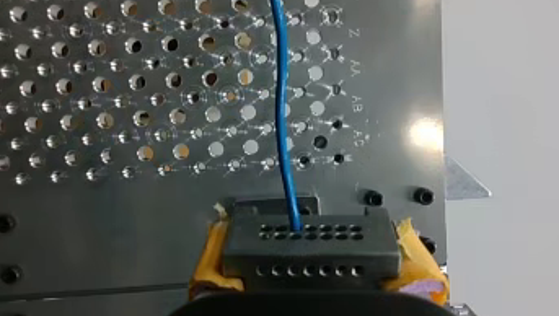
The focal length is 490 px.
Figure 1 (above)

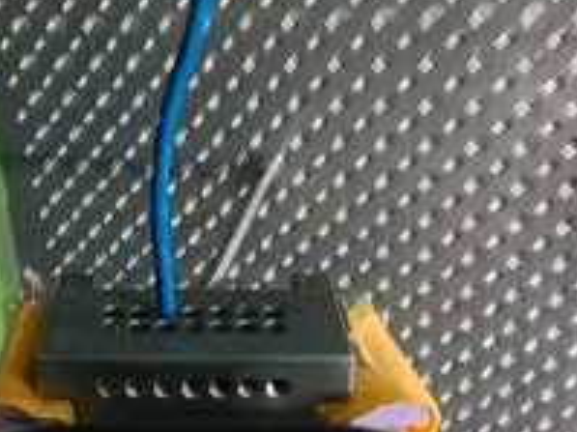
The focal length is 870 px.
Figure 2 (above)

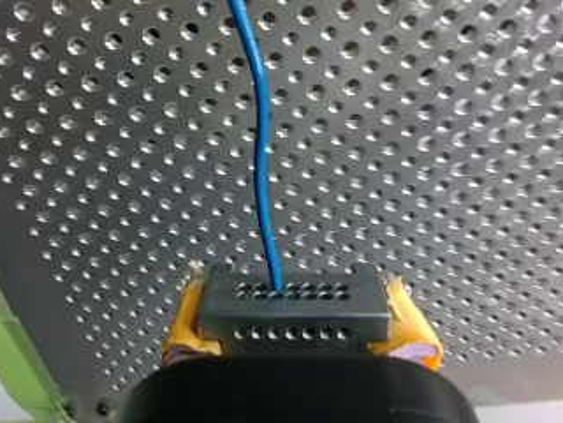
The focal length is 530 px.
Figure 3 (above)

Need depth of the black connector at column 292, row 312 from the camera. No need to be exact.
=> 112 millimeters
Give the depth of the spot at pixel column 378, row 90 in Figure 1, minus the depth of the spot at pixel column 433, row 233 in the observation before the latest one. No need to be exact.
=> -158 millimeters
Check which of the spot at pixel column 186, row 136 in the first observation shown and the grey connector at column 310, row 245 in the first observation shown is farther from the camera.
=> the spot at pixel column 186, row 136 in the first observation shown
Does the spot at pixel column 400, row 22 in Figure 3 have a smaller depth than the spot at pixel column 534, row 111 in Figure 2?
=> yep
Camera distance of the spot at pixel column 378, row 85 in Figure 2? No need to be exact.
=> 405 millimeters
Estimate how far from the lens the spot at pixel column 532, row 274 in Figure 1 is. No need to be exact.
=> 318 millimeters
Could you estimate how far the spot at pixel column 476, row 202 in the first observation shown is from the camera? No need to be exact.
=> 306 millimeters
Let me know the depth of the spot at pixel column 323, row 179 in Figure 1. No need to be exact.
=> 284 millimeters
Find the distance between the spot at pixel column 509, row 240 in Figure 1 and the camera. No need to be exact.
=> 312 millimeters
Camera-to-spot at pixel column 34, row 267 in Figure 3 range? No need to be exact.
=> 363 millimeters
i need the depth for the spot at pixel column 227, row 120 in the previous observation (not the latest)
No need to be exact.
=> 429 millimeters
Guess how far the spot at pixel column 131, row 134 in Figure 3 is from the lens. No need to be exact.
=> 308 millimeters
